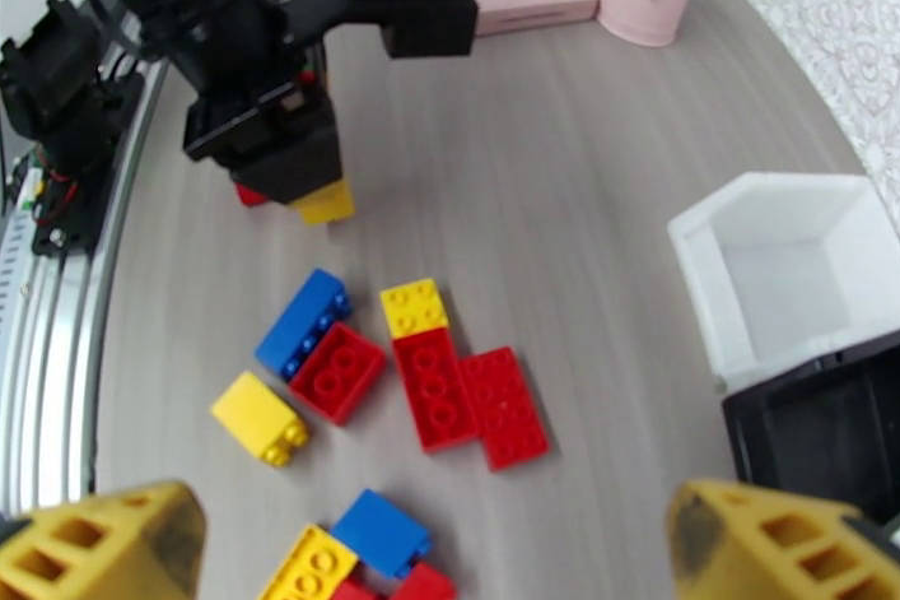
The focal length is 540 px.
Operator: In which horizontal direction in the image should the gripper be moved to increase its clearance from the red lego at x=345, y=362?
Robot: right
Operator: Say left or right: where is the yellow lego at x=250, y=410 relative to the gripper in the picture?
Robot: left
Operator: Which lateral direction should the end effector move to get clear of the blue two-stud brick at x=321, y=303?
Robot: right
